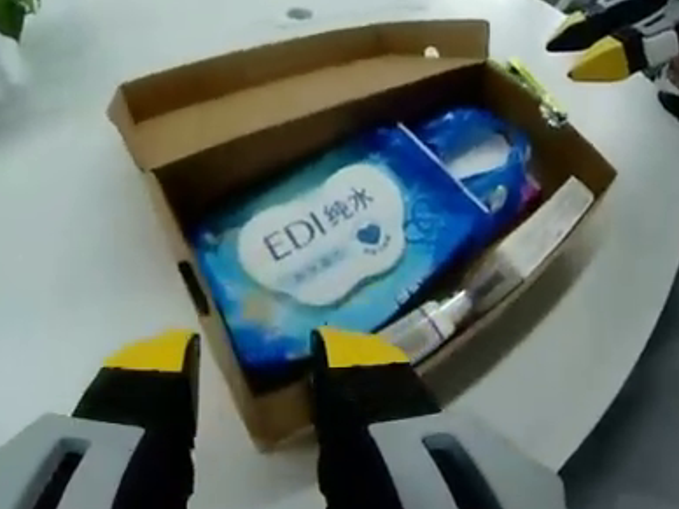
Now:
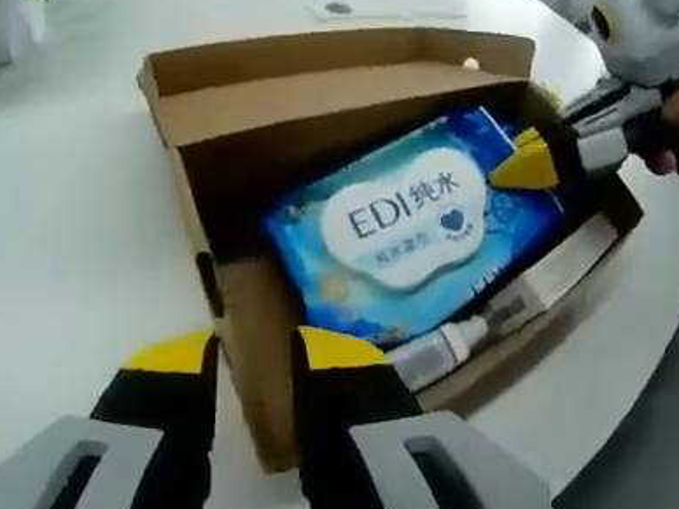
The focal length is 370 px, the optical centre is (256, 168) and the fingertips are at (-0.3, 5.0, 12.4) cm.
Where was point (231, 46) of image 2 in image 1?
[198, 66]
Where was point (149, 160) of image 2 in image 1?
[127, 185]
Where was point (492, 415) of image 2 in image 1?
[487, 389]
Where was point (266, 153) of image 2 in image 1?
[235, 165]
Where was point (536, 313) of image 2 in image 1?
[515, 285]
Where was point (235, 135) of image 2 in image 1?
[207, 151]
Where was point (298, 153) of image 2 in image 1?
[265, 161]
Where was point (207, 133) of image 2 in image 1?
[180, 153]
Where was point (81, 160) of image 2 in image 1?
[66, 191]
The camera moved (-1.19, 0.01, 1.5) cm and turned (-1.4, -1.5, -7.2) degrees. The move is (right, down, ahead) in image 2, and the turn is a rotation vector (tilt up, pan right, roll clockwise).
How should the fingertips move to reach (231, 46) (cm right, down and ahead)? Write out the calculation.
Match in image 1: (198, 66)
Lens distortion: too large to triangulate
Estimated depth ≈ 32.1 cm
Right of the camera ≈ -2.2 cm
Down from the camera ≈ -11.0 cm
Offset = (right, down, depth) − fingertips = (-2.2, -11.0, 32.1) − (-0.3, 5.0, 12.4) = (-1.9, -16.0, 19.7) cm
Would the fingertips close on that exact spot? no
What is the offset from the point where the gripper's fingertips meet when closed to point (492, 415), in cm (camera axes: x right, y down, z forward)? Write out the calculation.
Match in image 1: (487, 389)
Lens distortion: too large to triangulate
Estimated depth ≈ 15.9 cm
Right of the camera ≈ 15.0 cm
Down from the camera ≈ 15.6 cm
Offset = (right, down, depth) − fingertips = (15.0, 15.6, 15.9) − (-0.3, 5.0, 12.4) = (15.3, 10.6, 3.5) cm
Would the fingertips close on that exact spot? no
